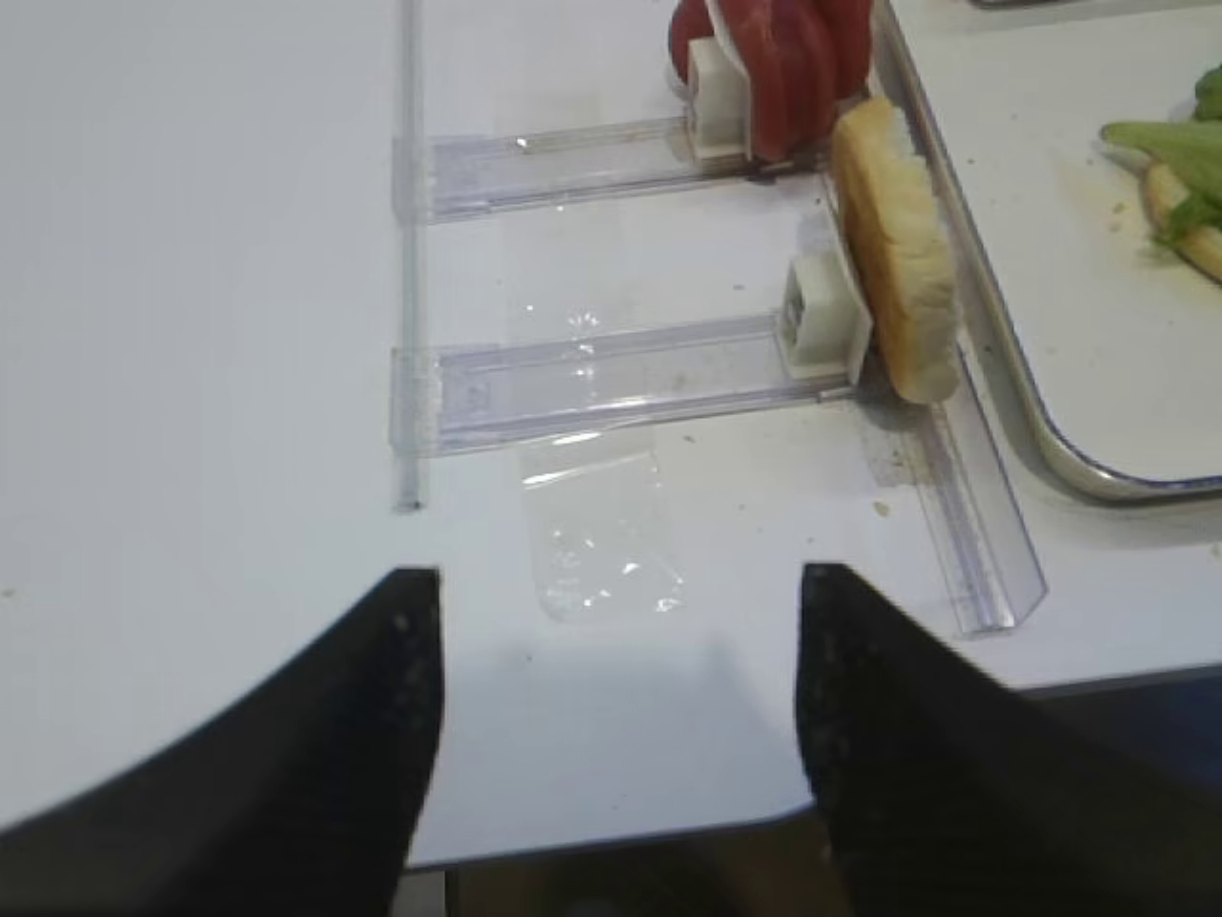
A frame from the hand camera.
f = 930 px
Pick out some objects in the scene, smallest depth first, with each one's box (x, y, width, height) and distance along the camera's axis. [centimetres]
bread slice: [832, 97, 127, 306]; 23.9 cm
white plastic block: [781, 246, 92, 138]; 28.2 cm
clear plastic sheet: [519, 430, 166, 193]; 29.0 cm
clear acrylic rack: [391, 0, 655, 634]; 32.0 cm
white plastic block: [687, 38, 61, 122]; 33.8 cm

